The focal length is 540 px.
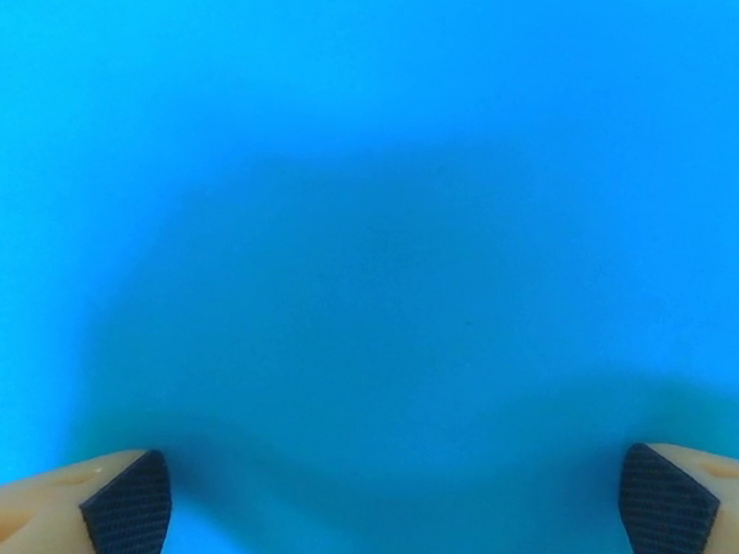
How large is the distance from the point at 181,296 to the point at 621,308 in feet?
0.24

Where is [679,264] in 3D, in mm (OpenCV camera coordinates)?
(50, -2, 85)

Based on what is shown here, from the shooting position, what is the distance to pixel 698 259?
85 mm

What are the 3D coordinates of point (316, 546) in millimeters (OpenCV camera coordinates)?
(-9, 47, 95)

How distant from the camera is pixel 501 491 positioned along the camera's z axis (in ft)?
0.30

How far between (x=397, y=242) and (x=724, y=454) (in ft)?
0.22

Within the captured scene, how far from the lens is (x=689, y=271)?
8.5 centimetres

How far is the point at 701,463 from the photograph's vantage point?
7.8cm

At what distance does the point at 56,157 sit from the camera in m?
0.09

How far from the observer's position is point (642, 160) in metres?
0.08

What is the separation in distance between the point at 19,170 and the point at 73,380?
0.04 metres

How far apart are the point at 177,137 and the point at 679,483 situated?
9.1 centimetres

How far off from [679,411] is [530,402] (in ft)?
0.08

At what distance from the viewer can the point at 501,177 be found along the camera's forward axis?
84 mm

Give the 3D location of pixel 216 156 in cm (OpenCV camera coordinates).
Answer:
(-2.4, -1.9, 8.6)

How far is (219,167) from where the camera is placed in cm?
8.6

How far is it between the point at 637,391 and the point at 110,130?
3.76 inches

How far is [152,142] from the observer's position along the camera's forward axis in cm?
8.6
